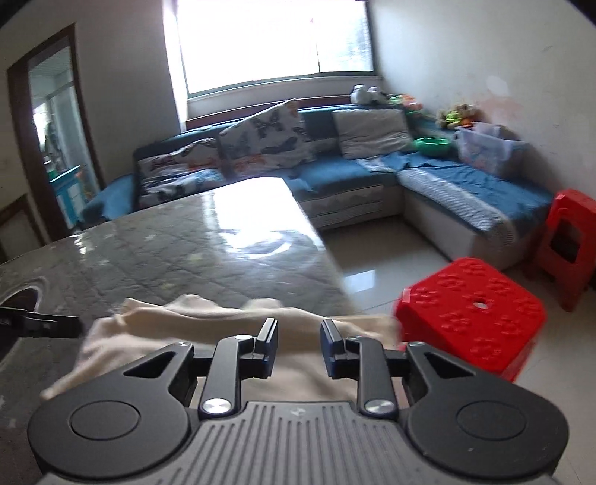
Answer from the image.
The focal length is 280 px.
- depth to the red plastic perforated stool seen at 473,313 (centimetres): 45
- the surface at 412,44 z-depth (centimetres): 179
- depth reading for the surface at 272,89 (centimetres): 232
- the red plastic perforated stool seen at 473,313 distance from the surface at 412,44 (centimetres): 256
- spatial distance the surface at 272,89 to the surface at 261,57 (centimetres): 41
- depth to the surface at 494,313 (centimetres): 43
